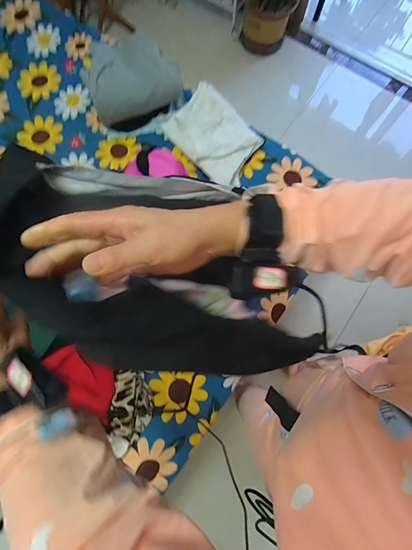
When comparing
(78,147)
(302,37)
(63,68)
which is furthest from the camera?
(302,37)

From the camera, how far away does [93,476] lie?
26.4 centimetres

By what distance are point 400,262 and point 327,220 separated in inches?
3.10

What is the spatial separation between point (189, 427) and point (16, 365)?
0.624 meters

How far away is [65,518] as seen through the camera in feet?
0.769

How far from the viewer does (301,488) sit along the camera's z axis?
241mm

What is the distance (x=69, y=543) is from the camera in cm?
22.2

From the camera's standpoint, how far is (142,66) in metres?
0.908

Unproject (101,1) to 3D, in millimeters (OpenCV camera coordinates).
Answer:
(-662, -1738, 1854)

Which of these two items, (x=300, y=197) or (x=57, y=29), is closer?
(x=300, y=197)

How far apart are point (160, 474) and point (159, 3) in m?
2.813

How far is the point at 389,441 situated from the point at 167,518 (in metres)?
0.195

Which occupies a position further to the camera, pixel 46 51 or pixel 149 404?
pixel 46 51

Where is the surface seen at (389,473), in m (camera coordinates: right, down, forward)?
(0.125, 0.135, 0.199)

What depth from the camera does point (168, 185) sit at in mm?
547

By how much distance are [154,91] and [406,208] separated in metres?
0.948

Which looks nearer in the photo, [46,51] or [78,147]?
[78,147]

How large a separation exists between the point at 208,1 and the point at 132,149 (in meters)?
1.752

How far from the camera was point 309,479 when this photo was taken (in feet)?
0.798

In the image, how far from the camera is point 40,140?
39.65 inches

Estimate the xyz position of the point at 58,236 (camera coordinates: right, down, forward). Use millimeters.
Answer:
(-125, -33, 247)

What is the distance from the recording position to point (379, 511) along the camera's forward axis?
0.187m

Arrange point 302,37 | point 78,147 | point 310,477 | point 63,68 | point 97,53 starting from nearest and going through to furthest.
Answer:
1. point 310,477
2. point 97,53
3. point 78,147
4. point 63,68
5. point 302,37
